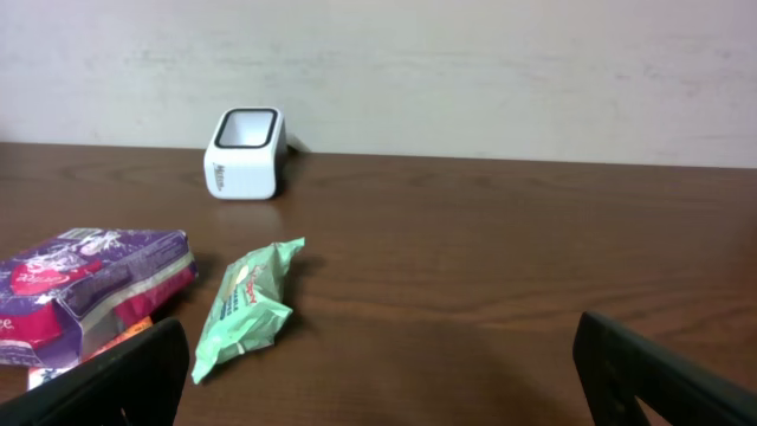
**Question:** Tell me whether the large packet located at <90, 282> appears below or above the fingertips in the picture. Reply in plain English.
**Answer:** In the picture, the large packet located at <90, 282> is above the fingertips.

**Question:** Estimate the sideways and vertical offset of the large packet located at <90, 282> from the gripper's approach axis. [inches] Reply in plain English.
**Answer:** Move 7.5 inches left and 3.0 inches down.

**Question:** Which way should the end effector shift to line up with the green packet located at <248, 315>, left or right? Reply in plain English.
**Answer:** Easy: left.

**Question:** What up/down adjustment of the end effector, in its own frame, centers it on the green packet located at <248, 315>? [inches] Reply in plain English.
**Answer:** It's 4.0 inches down.

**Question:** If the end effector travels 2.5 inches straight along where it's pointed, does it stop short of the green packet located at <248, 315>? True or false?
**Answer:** True.

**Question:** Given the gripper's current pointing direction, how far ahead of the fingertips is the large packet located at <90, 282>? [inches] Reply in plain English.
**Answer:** Approx. 5.4 inches.

